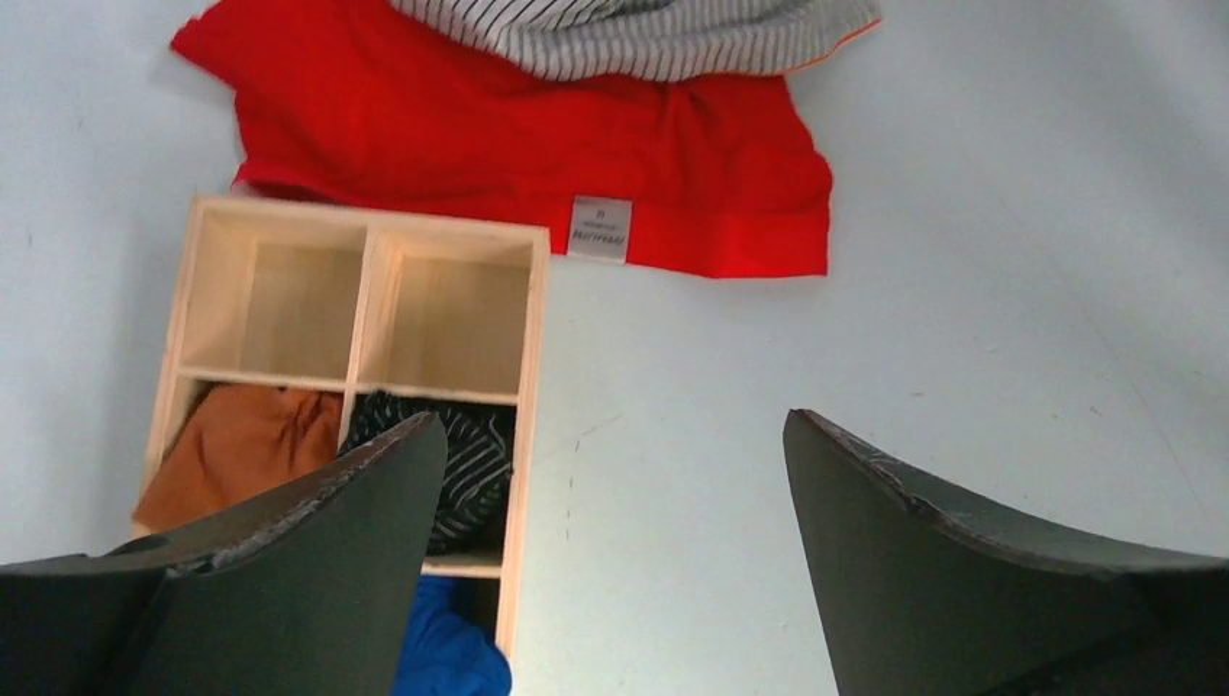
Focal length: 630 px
The location of the small grey label at [599, 235]: how do I move the wooden box at [421, 289] there, using the camera's left/right, up/down and forward/back? In cm, please. Count left and down and forward as positive. -9.4, -3.0, 1.0
With the small grey label as the goal, is the required motion of the red cloth at [394, 122] to the left or to the right in the image? right
From what you can see, is the small grey label narrow enough to fit between fingers opened to 2 centimeters? Yes or no? no
If the red cloth at [394, 122] is your reference, is the dark striped cloth at [471, 508] up or down in this image? down
Does the small grey label need to move down or up in the image so that it reaches the blue cloth at [454, 666]? down
